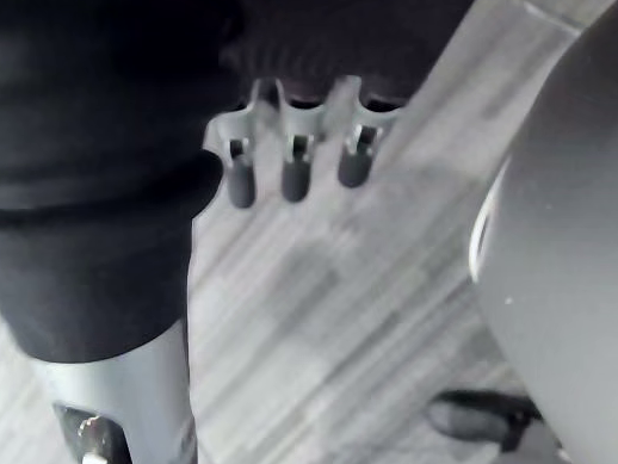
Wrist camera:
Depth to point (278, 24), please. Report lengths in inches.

2.3 inches.

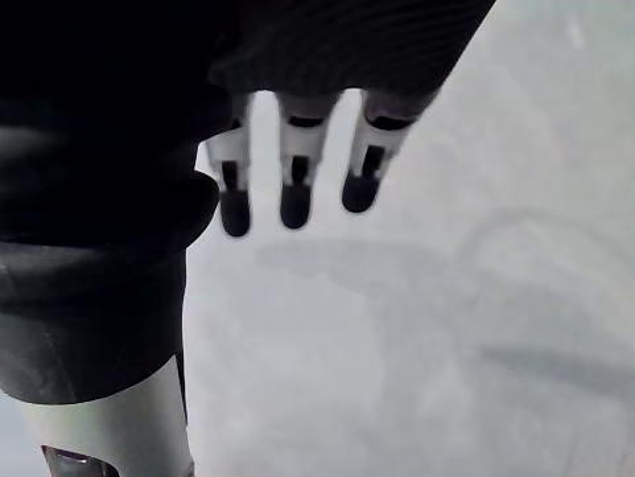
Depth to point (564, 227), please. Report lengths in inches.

12.5 inches.

